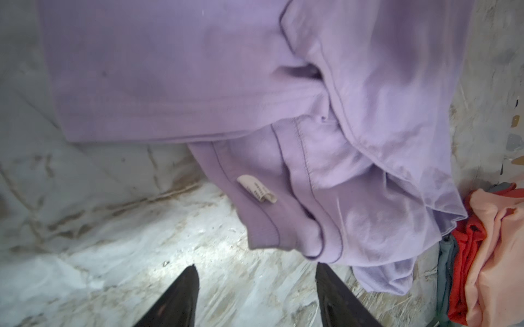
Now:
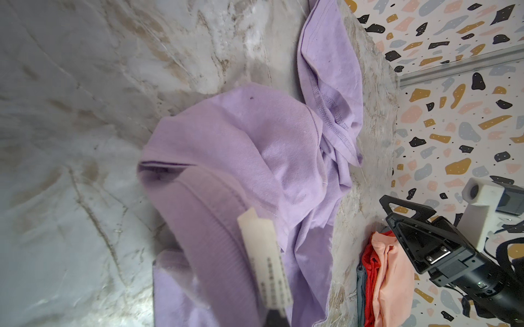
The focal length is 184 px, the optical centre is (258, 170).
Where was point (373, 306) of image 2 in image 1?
[465, 292]
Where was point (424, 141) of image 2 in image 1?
out of view
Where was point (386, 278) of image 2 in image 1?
[496, 257]
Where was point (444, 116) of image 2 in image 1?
out of view
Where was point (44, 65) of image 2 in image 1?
out of view
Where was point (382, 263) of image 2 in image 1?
[490, 234]
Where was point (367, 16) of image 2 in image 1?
out of view
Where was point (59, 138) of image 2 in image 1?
out of view
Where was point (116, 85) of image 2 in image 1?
out of view
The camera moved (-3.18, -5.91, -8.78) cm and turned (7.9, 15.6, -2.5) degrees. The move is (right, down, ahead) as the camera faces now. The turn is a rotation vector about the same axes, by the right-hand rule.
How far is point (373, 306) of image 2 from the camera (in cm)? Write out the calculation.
Same point in image 1: (465, 292)
Lens distortion: small, but non-square pixels can throw off triangulation
Depth ~ 45.1 cm
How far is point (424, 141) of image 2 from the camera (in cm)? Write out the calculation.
Same point in image 1: out of view, so can't triangulate
Depth ~ 61.9 cm
